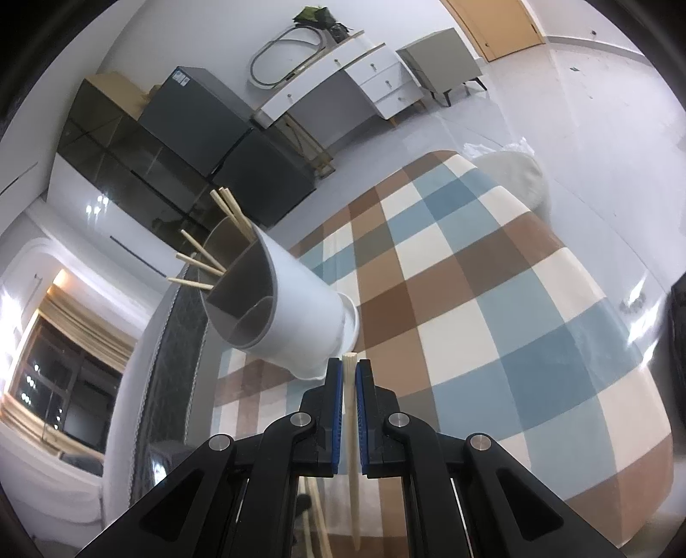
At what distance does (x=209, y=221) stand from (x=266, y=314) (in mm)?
2054

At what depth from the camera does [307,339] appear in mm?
245

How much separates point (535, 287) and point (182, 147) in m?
1.970

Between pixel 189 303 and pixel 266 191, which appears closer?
pixel 189 303

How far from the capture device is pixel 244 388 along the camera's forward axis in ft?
1.274

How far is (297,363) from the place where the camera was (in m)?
0.259

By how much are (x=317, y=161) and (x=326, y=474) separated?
222.7 centimetres

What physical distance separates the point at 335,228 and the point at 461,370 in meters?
0.340

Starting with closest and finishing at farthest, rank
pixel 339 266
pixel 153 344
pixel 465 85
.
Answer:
pixel 339 266 < pixel 153 344 < pixel 465 85

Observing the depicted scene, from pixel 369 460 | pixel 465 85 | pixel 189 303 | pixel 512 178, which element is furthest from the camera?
pixel 465 85

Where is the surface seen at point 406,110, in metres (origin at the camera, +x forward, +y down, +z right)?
(1.621, -1.435, 0.430)

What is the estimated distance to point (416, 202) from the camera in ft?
1.155

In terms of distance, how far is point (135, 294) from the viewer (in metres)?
2.061

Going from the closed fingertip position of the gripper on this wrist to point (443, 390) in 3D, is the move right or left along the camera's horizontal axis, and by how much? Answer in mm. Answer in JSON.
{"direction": "right", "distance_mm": 76}

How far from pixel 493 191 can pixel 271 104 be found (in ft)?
5.351

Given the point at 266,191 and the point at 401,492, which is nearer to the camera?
the point at 401,492

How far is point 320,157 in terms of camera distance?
6.276 ft

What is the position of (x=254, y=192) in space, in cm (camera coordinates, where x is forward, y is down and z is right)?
(166.4, -74.4, -67.3)

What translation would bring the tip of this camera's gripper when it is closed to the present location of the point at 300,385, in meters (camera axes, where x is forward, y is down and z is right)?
(0.181, 0.071, -0.062)

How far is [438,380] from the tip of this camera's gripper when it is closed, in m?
0.112

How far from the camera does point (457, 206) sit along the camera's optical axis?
0.974 ft

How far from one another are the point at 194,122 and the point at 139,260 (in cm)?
152.6

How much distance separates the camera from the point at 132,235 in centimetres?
177.6

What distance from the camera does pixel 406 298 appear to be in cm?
27.8

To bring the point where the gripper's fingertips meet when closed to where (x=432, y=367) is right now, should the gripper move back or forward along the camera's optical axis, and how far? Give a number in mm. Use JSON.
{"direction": "forward", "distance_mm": 88}

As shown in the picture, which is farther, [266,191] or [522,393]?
[266,191]

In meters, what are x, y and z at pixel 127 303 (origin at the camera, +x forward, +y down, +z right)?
(2.032, 0.052, -2.326)
